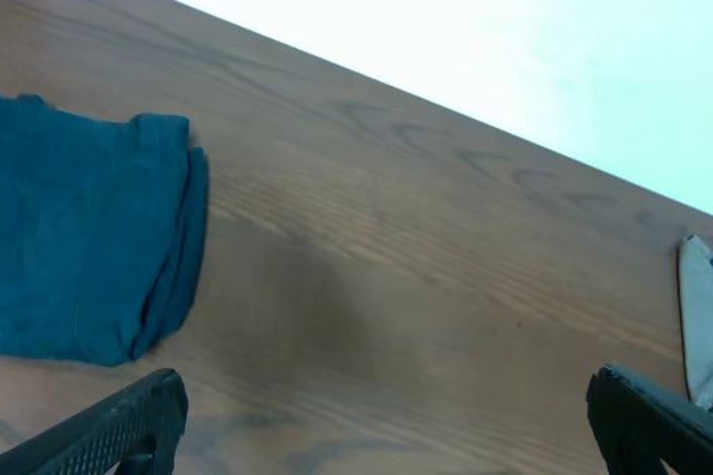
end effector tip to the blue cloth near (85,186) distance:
415 millimeters
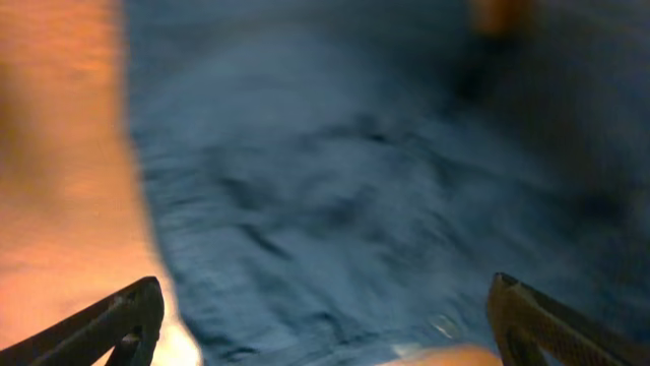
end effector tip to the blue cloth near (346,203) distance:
197 millimeters
